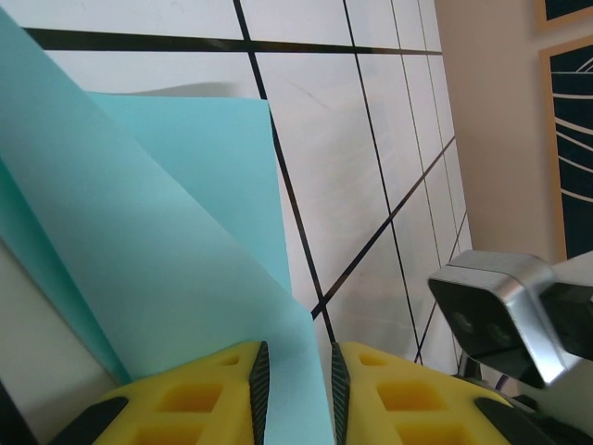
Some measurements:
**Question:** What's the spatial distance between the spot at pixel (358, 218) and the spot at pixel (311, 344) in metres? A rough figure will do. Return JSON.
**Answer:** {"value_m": 0.09}

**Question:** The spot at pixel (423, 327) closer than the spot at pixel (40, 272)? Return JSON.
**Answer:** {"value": false}

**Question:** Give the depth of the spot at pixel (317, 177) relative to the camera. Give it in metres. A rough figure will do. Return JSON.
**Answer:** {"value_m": 0.16}

